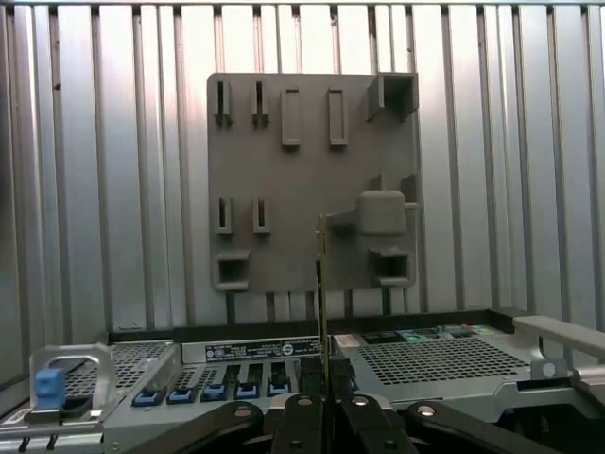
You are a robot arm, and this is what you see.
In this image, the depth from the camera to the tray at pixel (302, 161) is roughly 373 mm.
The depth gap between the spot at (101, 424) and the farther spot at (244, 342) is 152 mm.
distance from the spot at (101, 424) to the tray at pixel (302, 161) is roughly 269 mm
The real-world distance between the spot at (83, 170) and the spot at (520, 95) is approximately 461 mm.
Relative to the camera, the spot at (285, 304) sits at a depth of 378 mm.
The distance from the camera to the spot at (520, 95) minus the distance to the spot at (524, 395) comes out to 167 mm.
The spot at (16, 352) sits 355 mm from the camera.
